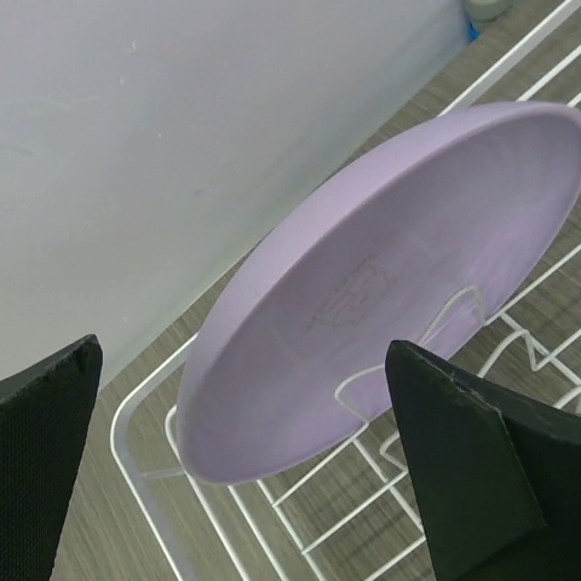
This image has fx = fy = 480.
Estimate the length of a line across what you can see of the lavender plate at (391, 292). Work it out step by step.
Real size: about 16.6 cm
Edges: (180, 456), (568, 106)
Size in pixels = sqrt((568 - 180)^2 + (456 - 106)^2) = 523 px
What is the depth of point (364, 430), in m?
0.285
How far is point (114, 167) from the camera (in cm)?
27.3
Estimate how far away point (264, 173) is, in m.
0.348
